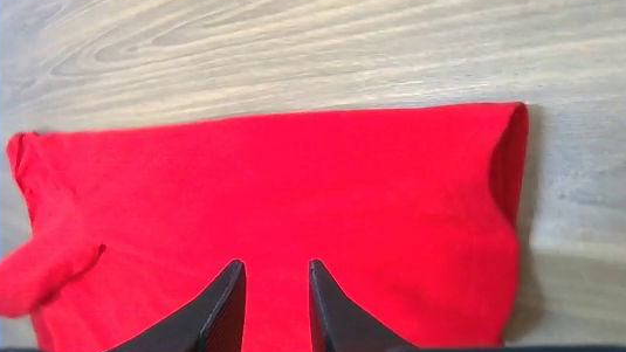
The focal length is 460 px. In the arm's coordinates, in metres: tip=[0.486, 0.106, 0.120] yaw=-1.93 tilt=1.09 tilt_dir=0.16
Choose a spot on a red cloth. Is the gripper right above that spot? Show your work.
Red cloth: at (400, 198)
Going straight down, the gripper lands at: (425, 250)
Gap right in the picture ≈ -0.013 m
Gap up in the picture ≈ 0.026 m
Picture right, in the arm's axes = (cos(yaw), sin(yaw)) = (cos(-1.93), sin(-1.93)) = (-0.352, -0.936)
Picture up, in the arm's axes = (-sin(yaw), cos(yaw)) = (0.936, -0.352)
Move = gap right × picture right + gap up × picture up = -0.013 × (-0.352, -0.936) + 0.026 × (0.936, -0.352) = (0.029, 0.003) m
Goal = tip + move = (0.486, 0.106) + (0.029, 0.003) = (0.515, 0.109) m
Distance to move = √(0.029² + 0.003²) = 0.029 m
Lined up (within 0.02 m)? 0.029 ≥ 0.02, so no
